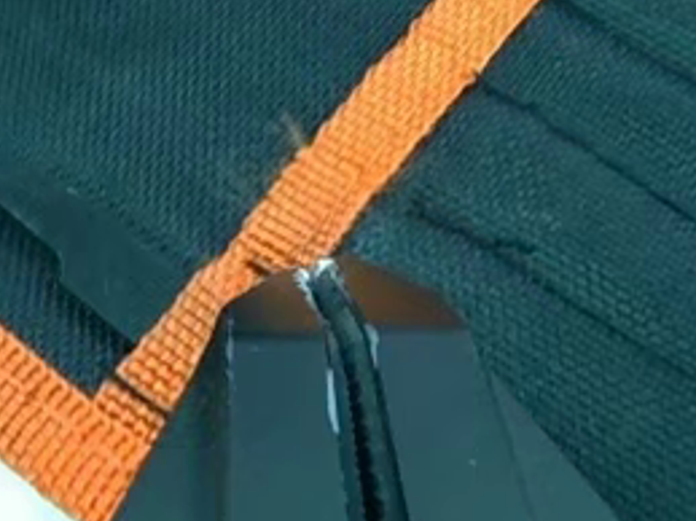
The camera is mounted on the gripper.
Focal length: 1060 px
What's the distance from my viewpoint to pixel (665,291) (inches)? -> 4.3 inches
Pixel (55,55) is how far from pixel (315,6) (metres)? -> 0.032 metres
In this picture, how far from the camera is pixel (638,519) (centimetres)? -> 9.9 centimetres
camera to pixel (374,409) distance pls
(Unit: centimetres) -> 7.3 centimetres
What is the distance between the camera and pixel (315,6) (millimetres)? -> 124 millimetres
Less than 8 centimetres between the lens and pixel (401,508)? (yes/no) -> Yes
